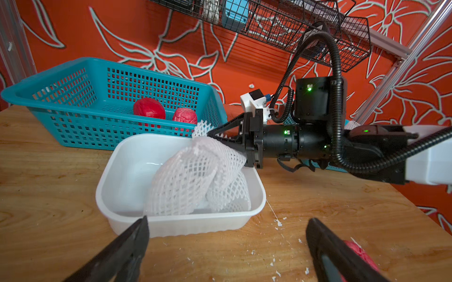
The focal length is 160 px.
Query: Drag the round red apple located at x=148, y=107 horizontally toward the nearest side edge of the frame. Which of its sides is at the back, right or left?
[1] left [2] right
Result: [2] right
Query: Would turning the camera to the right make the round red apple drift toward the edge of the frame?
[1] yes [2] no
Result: [1] yes
